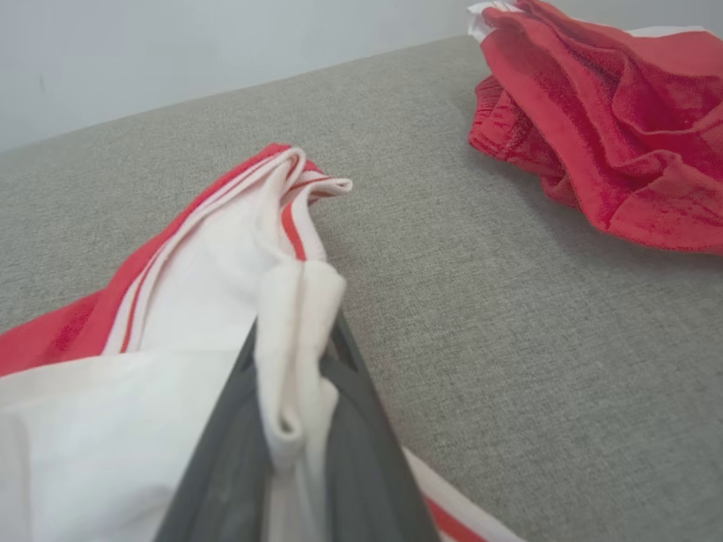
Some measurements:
**For the spot at pixel (274,129) and the spot at pixel (700,523), which is farther from the camera?**
spot at pixel (274,129)

**I'd like to know which is nearer the camera: the spot at pixel (591,165) or the spot at pixel (500,53).**
spot at pixel (591,165)

**please estimate depth for the spot at pixel (634,257)
Report lengths in cm. Number only.**
17.7

**Which of the two, the spot at pixel (366,199) or the spot at pixel (35,72), is further from the camera?**
spot at pixel (35,72)

